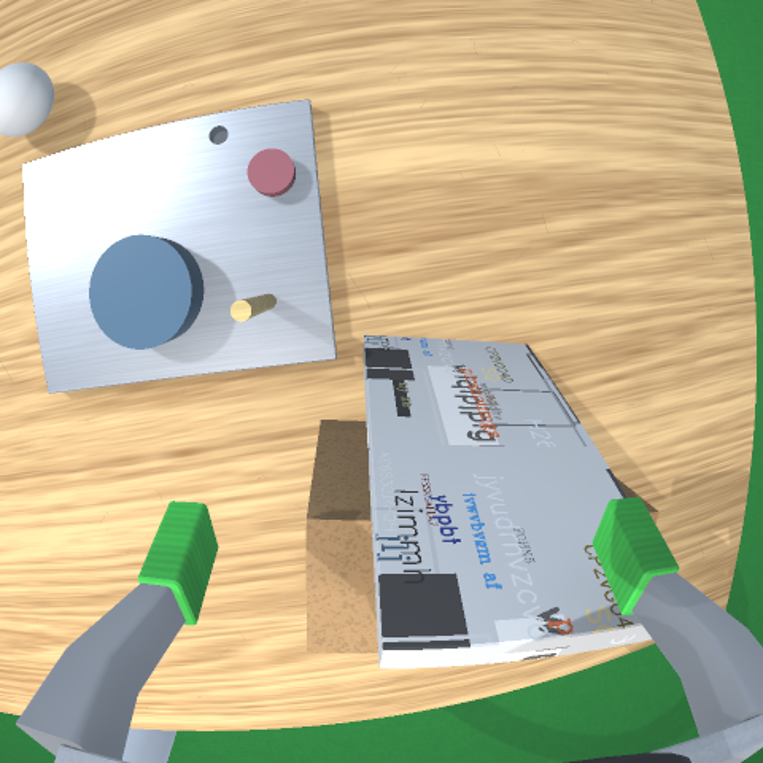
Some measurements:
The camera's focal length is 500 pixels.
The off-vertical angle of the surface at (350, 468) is 0 degrees.
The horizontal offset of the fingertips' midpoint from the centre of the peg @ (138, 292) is 12 centimeters.
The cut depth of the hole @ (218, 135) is 1 centimeter.
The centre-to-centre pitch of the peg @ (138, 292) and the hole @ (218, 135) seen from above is 8 centimeters.
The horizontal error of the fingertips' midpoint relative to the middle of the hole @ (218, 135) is 14 centimeters.
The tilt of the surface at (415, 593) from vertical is 18 degrees.
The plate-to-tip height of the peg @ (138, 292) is 2 centimeters.
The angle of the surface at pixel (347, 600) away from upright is 90 degrees.
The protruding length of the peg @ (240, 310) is 6 centimeters.
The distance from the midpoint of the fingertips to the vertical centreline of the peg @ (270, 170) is 11 centimeters.
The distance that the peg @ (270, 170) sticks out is 1 centimeter.
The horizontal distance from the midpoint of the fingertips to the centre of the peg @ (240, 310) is 7 centimeters.
